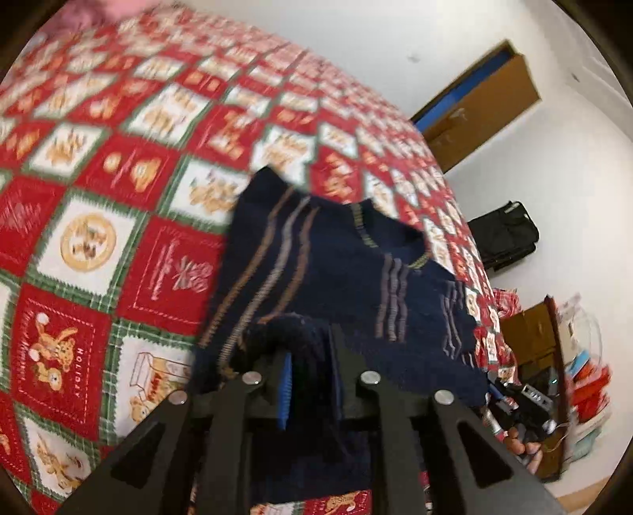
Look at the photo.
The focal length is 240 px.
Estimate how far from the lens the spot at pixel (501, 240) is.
~62 in.
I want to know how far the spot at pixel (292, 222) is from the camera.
~9 in.
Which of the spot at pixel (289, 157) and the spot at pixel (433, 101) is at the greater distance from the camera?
The spot at pixel (433, 101).
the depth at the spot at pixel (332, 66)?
~35 in.
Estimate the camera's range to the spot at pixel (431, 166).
~31 in.
